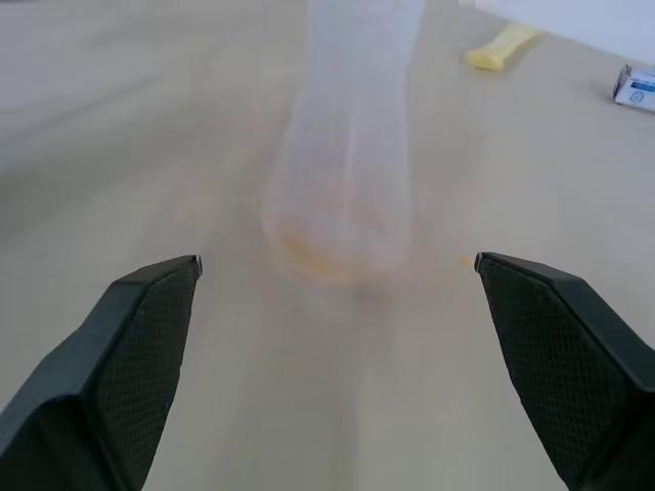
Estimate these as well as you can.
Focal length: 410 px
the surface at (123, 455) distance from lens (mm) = 62
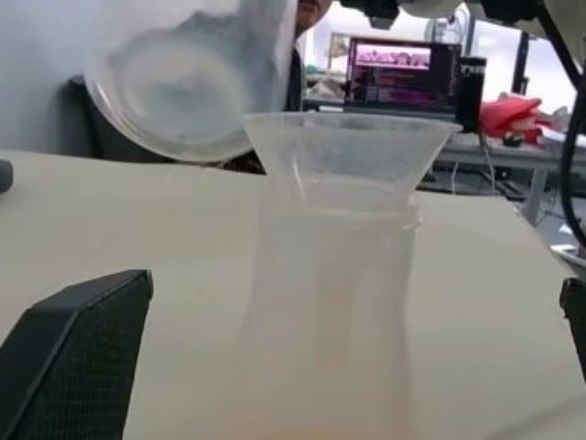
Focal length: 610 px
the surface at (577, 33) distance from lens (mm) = 268
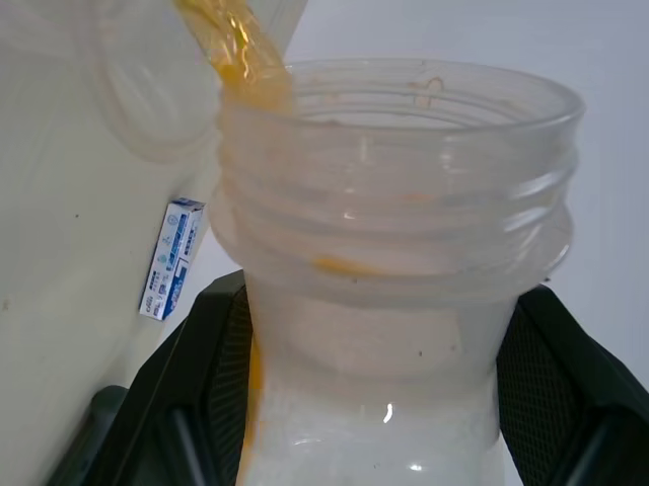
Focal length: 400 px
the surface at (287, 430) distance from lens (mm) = 83
